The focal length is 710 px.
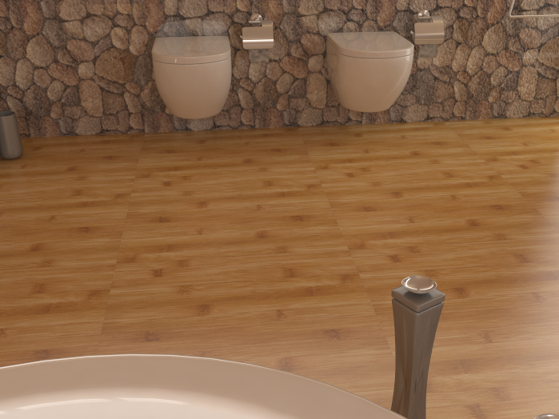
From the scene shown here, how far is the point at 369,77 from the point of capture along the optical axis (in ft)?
11.0

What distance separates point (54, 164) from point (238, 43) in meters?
1.11

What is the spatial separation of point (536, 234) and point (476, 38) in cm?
154

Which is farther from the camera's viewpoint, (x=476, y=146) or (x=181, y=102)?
(x=476, y=146)

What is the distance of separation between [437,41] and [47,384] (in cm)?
325

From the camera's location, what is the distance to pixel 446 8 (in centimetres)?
375

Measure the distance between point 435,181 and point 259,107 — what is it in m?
1.14

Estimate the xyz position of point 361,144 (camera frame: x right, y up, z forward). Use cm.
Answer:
(42, 34, 367)

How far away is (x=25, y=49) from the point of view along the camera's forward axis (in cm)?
362

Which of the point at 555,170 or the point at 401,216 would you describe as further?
the point at 555,170

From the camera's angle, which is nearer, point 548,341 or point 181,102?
point 548,341

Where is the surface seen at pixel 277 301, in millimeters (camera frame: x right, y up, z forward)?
(-5, -295, 2254)

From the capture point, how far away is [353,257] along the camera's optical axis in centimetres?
253

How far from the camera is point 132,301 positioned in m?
2.27

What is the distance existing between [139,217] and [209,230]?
32 cm

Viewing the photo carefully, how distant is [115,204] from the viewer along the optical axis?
118 inches

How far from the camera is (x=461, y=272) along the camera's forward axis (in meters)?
2.41

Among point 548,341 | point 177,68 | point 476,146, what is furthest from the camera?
point 476,146

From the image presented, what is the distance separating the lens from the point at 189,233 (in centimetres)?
273

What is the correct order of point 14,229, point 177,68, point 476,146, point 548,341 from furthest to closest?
1. point 476,146
2. point 177,68
3. point 14,229
4. point 548,341

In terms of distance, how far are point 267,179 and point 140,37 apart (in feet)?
3.51

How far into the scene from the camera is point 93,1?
11.7 feet

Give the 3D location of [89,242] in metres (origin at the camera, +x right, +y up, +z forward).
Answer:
(-0.71, -0.12, 2.66)
